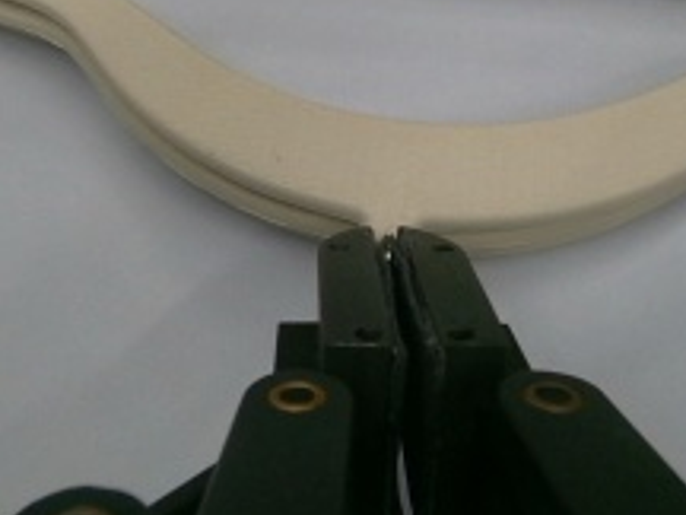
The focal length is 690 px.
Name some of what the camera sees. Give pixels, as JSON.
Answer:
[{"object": "cream-coloured flat hanger", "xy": [401, 160]}]

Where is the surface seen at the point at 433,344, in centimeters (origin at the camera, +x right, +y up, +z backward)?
(0.9, -0.9, -7.3)

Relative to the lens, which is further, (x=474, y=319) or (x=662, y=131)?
(x=662, y=131)

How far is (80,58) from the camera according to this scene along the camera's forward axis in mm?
118

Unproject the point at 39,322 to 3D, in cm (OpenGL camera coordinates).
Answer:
(-5.4, -1.2, -12.0)

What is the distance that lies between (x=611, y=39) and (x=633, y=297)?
54 millimetres

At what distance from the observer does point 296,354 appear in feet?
0.261

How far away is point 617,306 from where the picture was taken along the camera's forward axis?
0.119 metres

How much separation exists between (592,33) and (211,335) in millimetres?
95

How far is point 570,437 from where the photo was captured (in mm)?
62

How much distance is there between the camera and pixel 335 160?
0.103 m

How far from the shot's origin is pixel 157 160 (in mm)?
131

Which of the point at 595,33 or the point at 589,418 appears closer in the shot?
the point at 589,418

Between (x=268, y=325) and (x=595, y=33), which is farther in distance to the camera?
(x=595, y=33)

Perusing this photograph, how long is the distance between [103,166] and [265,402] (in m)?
0.082

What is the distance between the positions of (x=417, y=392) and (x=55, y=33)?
0.096 meters

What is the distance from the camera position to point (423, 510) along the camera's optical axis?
0.077m

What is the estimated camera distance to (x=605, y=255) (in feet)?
0.401
